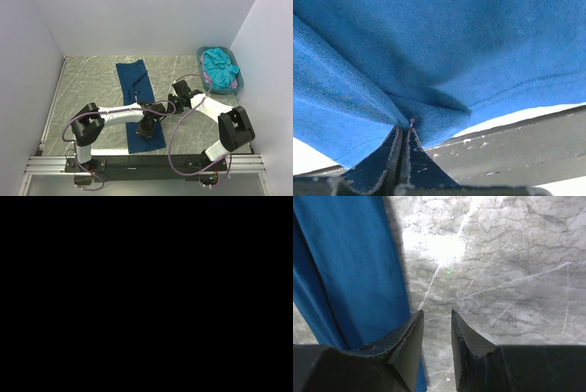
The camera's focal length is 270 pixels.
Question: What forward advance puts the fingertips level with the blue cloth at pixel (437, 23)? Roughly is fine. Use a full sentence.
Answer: The forward offset of the blue cloth at pixel (437, 23) from the gripper's fingertips along the gripper's pointing direction is 3 centimetres.

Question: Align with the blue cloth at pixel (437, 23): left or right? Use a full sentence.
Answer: Measured against the claw, the blue cloth at pixel (437, 23) lies right.

